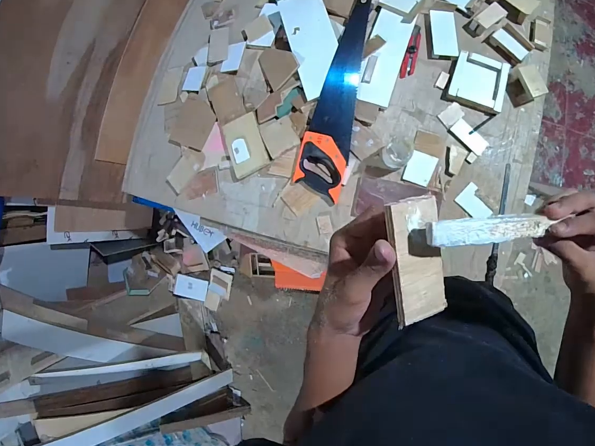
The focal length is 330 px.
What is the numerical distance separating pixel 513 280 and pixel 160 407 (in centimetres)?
187.5

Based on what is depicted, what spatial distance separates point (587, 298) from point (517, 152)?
565mm

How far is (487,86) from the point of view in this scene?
65.2cm

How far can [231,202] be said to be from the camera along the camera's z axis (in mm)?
836

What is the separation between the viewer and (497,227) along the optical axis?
0.687 feet

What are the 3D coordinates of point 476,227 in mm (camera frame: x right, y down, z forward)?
(128, 3, 210)

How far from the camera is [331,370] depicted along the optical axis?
12.72 inches

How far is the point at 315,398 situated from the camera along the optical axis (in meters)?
0.35

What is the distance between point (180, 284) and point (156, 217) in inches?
15.66

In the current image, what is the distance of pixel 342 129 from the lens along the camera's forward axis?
28.76 inches

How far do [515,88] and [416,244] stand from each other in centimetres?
71.7

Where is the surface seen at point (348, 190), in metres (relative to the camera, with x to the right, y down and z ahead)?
(0.118, -0.076, 0.759)

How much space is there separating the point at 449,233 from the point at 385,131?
580 millimetres

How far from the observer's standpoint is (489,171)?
2.216 ft

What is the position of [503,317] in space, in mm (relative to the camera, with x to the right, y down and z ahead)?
(276, 133, 367)

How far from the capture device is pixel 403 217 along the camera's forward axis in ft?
0.76

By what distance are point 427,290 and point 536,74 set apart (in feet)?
2.41

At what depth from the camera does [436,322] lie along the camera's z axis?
36.0cm
